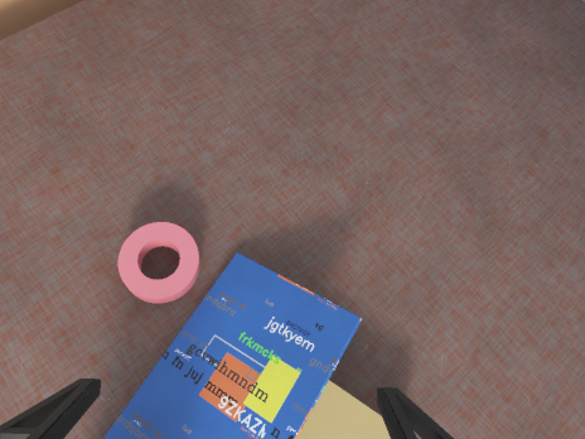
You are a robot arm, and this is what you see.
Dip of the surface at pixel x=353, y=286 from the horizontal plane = 0 deg
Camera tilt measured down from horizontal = 69 deg
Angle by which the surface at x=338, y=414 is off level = 0 deg
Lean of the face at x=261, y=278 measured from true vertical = 68 deg
